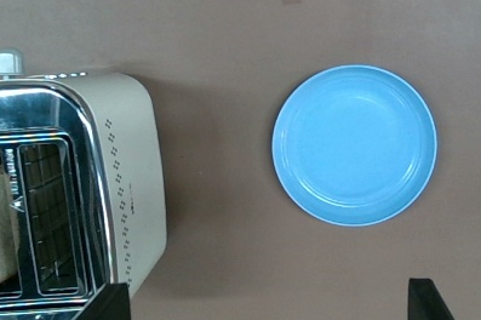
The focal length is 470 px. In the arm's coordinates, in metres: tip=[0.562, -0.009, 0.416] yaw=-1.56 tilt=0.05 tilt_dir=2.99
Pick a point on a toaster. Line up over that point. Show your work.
Toaster: at (73, 136)
Spot straight below the gripper: (296, 117)
Offset right in the image ≈ -0.189 m
Offset up in the image ≈ 0.012 m (measured parallel to the ground, though from here the point appears below the landing spot)
Image right, in the arm's axes = (cos(yaw), sin(yaw)) = (cos(-1.56), sin(-1.56)) = (0.011, -1.000)
Image up, in the arm's axes = (-sin(yaw), cos(yaw)) = (1.000, 0.011)
Move = offset right × image right + offset up × image up = -0.189 × (0.011, -1.000) + 0.012 × (1.000, 0.011) = (0.010, 0.189) m
New position = tip + move = (0.562, -0.009) + (0.010, 0.189) = (0.572, 0.180) m
Distance to move = √(0.010² + 0.189²) = 0.189 m
Lined up already (within 0.02 m)? 0.189 ≥ 0.02, so no
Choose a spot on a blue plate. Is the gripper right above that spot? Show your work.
Blue plate: at (355, 138)
Spot straight below the gripper: (296, 117)
Offset right in the image ≈ 0.073 m
Offset up in the image ≈ -0.029 m
Image right, in the arm's axes = (cos(yaw), sin(yaw)) = (cos(-1.56), sin(-1.56)) = (0.011, -1.000)
Image up, in the arm's axes = (-sin(yaw), cos(yaw)) = (1.000, 0.011)
Move = offset right × image right + offset up × image up = 0.073 × (0.011, -1.000) + (-0.029) × (1.000, 0.011) = (-0.028, -0.073) m
New position = tip + move = (0.562, -0.009) + (-0.028, -0.073) = (0.534, -0.082) m
Distance to move = √((-0.028)² + (-0.073)²) = 0.078 m
Lined up (within 0.02 m)? 0.078 ≥ 0.02, so no
